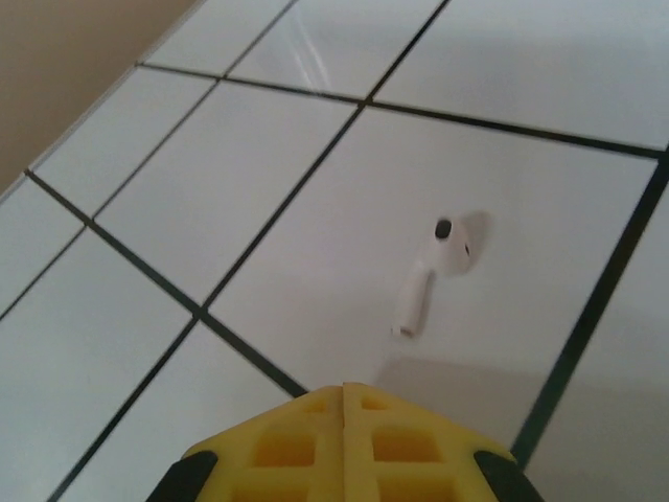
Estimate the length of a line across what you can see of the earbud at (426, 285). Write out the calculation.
Actual size ≈ 3.3 cm
Edge pixels: (396, 333), (464, 227)
Size in pixels = sqrt((464 - 396)^2 + (333 - 227)^2) = 126 px
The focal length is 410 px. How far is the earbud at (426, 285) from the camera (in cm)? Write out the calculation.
Distance from the camera = focal length * actual size / size in pixels = 410 * 3.3 / 126 = 10.7 cm
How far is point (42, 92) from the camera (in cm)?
31.1
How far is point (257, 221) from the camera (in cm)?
15.0
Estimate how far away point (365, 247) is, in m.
0.125
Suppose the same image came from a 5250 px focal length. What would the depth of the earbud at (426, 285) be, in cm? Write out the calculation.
Distance from the camera = focal length * actual size / size in pixels = 5250 * 3.3 / 126 = 137.5 cm
